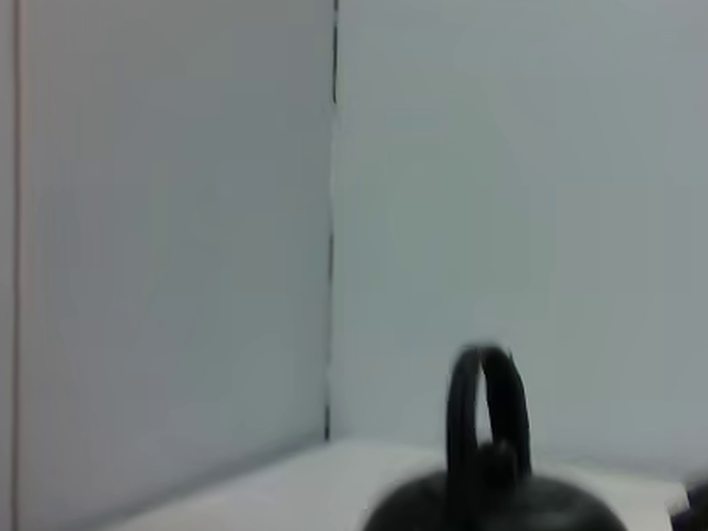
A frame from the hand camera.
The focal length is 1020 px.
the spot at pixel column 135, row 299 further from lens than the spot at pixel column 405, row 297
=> nope
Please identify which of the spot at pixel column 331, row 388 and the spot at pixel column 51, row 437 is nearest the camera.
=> The spot at pixel column 51, row 437 is nearer the lens.
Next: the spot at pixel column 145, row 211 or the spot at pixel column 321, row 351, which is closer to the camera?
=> I'd say the spot at pixel column 145, row 211.
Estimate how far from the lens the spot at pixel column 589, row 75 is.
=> The depth is 0.878 m.
